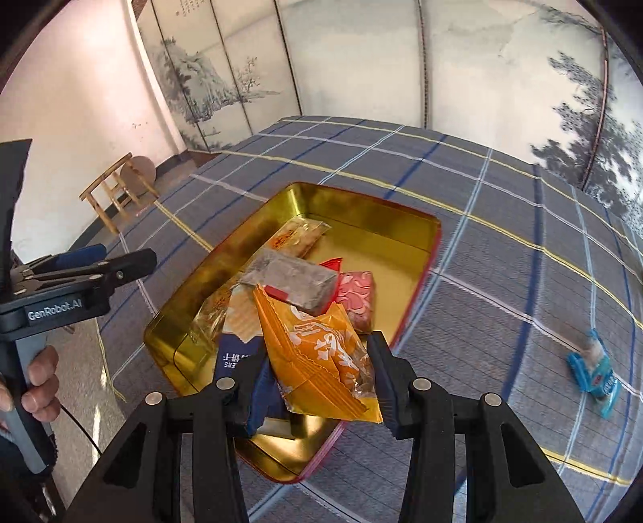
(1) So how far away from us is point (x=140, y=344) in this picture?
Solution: The depth is 0.221 m.
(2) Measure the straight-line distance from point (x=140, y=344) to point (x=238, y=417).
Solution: Somewhere around 0.248 m.
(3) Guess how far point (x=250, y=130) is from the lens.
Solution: I'd say 1.183 m.
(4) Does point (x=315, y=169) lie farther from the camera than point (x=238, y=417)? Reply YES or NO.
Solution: YES.
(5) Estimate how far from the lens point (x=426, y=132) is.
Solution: Looks like 0.446 m.
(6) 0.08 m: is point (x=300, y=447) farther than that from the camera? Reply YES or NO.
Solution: YES.
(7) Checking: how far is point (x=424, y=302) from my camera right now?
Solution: Roughly 0.208 m.
